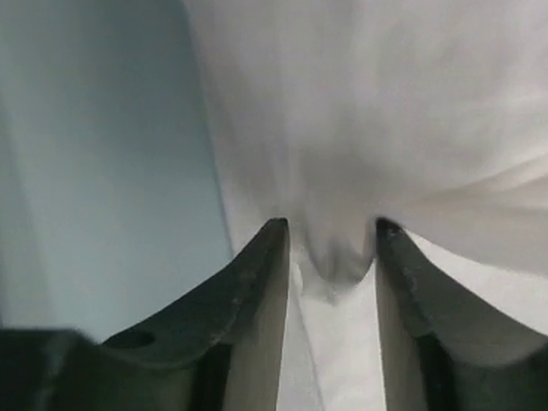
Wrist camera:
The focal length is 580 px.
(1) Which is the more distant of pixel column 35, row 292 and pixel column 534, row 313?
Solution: Pixel column 35, row 292 sits farther back.
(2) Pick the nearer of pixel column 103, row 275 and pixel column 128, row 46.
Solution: Pixel column 128, row 46 is in front.
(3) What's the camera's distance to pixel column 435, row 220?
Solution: Around 151 mm.
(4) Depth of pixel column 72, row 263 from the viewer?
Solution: It's 199 mm away.
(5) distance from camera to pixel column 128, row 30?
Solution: It's roughly 141 mm from the lens.
